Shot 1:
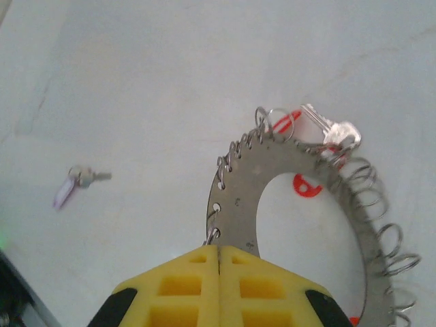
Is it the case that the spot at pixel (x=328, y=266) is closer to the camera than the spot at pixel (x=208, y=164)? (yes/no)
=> Yes.
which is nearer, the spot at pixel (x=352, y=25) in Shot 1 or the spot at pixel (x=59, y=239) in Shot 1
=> The spot at pixel (x=352, y=25) in Shot 1.
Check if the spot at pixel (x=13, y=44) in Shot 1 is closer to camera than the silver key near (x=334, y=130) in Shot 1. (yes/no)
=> No.
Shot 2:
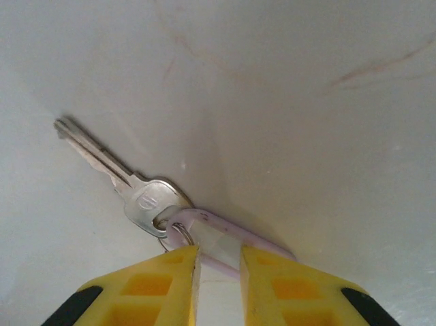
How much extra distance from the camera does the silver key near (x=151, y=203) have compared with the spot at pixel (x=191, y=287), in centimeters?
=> Around 2.3cm.
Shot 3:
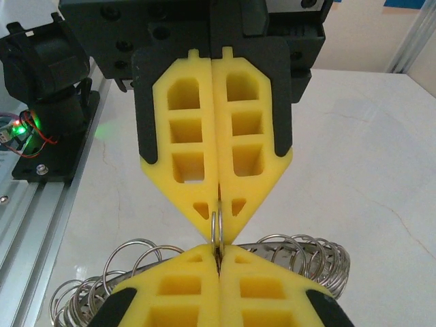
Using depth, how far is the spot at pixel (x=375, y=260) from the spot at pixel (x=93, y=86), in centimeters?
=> Around 51.7cm.
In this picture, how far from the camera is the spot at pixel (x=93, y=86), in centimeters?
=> Around 49.3cm.
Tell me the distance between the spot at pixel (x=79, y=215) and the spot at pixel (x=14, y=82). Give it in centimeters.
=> Around 16.7cm.
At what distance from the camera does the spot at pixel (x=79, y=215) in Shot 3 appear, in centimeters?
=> Around 30.5cm.
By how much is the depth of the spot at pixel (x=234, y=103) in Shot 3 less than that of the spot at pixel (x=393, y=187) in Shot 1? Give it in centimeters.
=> 9.7cm.
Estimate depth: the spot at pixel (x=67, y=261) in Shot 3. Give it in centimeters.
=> Around 26.8cm.
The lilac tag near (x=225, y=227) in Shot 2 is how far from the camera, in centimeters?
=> Around 8.8cm.
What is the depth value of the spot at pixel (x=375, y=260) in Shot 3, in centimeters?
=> Around 30.1cm.
